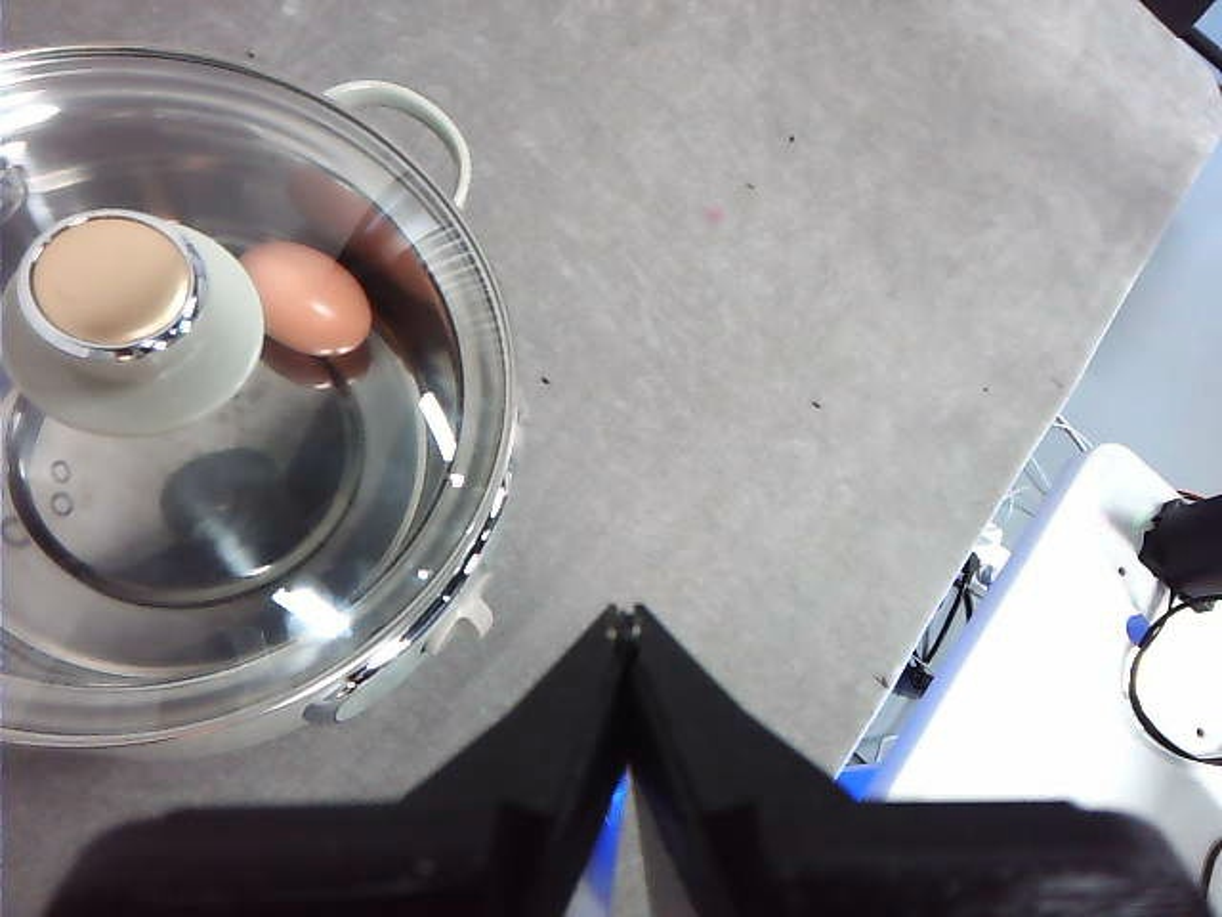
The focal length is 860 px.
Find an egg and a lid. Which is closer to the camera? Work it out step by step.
Egg: pixel (316, 306), depth: about 35.0 cm
Lid: pixel (243, 507), depth: about 39.2 cm
Compare the depths: 35.0 < 39.2
Answer: egg
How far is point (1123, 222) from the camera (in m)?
0.632
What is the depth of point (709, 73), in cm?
55.9
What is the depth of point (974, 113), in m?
0.619
